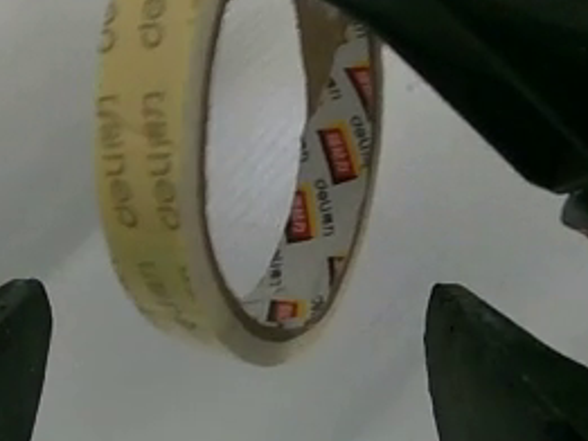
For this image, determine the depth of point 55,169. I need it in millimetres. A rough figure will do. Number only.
311
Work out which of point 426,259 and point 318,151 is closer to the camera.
point 318,151
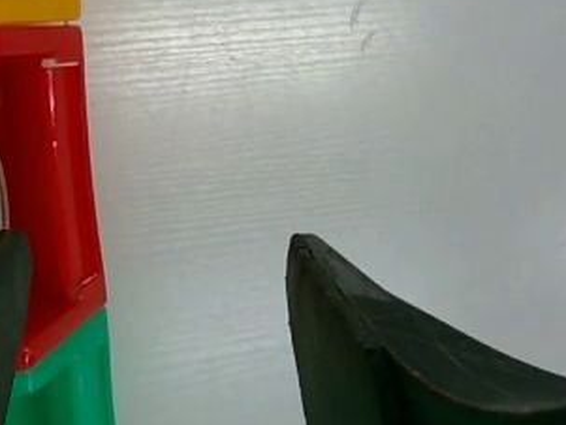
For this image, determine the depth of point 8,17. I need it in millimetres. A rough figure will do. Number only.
231
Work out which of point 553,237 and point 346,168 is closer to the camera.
point 346,168
